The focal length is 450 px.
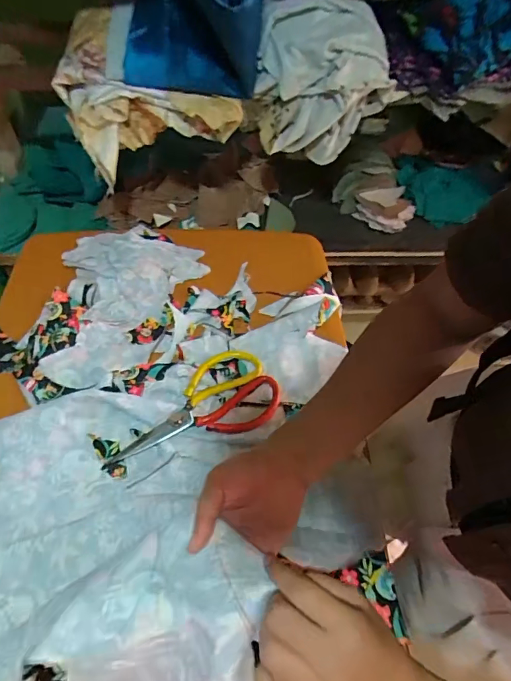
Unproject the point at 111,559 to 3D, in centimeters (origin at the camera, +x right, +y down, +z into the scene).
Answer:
(-14.1, 21.4, 44.3)

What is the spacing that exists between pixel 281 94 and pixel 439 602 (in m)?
0.63

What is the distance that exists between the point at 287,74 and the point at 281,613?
0.60 m

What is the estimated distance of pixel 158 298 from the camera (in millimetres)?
622

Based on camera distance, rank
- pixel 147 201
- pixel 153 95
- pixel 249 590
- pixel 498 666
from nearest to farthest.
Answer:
pixel 249 590 < pixel 498 666 < pixel 153 95 < pixel 147 201

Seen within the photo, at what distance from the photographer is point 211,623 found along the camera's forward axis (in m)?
0.31

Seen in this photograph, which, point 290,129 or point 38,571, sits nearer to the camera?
point 38,571

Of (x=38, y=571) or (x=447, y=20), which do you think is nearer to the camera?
(x=38, y=571)

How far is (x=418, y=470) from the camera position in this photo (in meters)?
0.50

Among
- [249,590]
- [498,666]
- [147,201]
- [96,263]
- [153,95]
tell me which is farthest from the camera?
[147,201]

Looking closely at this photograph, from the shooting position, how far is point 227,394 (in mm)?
554

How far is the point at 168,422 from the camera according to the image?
524 mm

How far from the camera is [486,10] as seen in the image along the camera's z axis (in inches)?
23.00

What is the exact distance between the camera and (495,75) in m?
0.61

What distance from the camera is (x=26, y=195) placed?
0.84 m

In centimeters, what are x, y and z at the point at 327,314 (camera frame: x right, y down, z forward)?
(9.9, -3.7, 61.8)

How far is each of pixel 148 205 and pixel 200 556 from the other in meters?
0.64

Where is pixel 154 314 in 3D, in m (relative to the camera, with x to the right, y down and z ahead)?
(-0.141, -0.037, 0.615)

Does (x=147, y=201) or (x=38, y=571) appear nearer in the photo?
(x=38, y=571)

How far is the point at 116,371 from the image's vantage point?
56.1cm

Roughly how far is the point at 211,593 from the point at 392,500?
1.039 ft

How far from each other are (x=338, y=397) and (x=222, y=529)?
5.77 inches

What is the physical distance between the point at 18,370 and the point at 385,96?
2.032 ft
